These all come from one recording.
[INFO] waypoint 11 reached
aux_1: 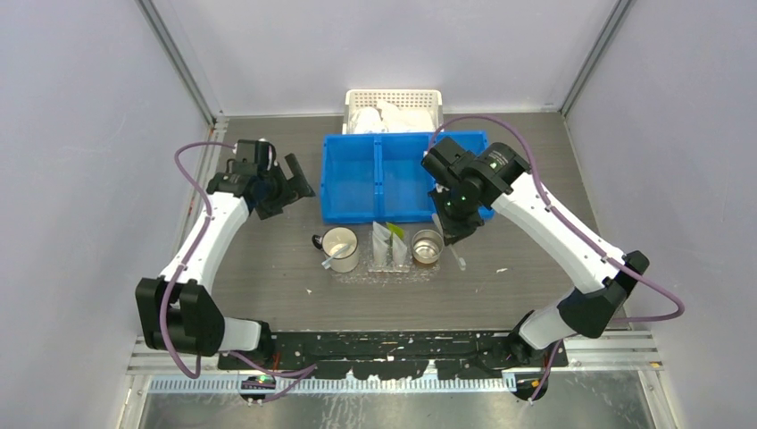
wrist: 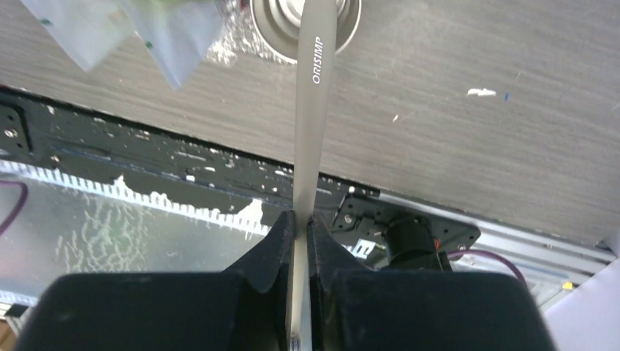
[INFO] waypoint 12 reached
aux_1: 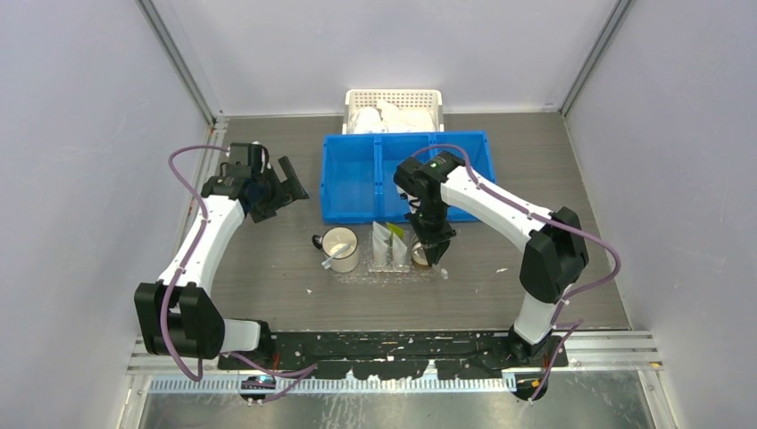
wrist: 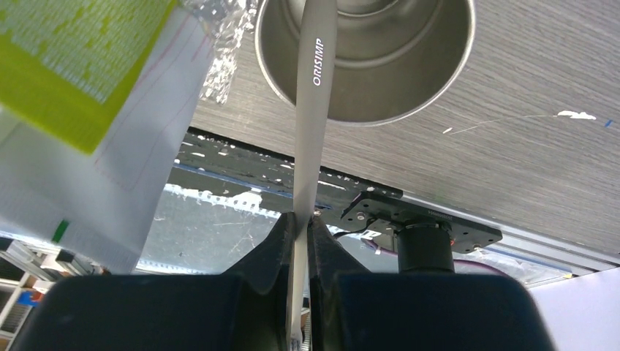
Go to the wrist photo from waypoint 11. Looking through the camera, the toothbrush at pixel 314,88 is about 0.110 m away.
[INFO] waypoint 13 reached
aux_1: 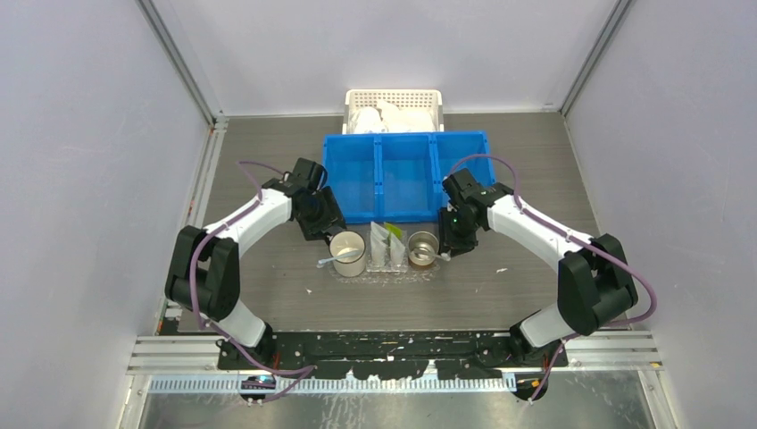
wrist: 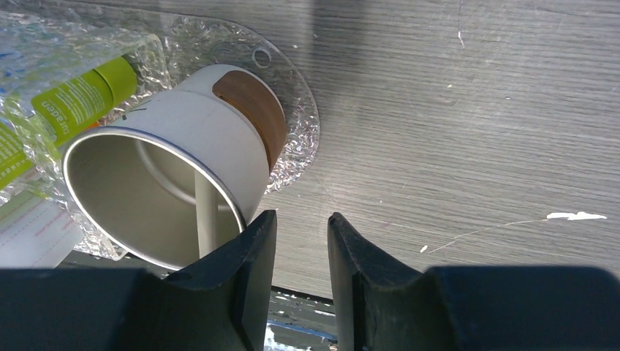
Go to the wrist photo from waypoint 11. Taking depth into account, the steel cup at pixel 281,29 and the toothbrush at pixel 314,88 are 0.171 m apart.
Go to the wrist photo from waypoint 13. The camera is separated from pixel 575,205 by 0.178 m.
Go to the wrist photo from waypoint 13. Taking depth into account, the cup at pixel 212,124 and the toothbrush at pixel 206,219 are 0.048 m apart.
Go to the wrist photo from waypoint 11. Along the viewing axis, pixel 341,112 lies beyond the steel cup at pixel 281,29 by 0.101 m.
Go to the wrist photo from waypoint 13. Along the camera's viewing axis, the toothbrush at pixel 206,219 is 0.144 m out.
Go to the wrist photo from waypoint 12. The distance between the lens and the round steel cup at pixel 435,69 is 0.134 m.
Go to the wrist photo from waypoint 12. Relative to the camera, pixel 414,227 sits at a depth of 0.373 m.
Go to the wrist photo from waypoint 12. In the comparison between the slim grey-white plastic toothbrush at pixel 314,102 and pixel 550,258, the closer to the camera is the slim grey-white plastic toothbrush at pixel 314,102.
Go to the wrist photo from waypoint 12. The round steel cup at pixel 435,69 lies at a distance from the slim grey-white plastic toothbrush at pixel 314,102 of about 0.063 m.
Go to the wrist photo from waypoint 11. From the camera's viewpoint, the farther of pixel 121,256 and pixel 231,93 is pixel 121,256.
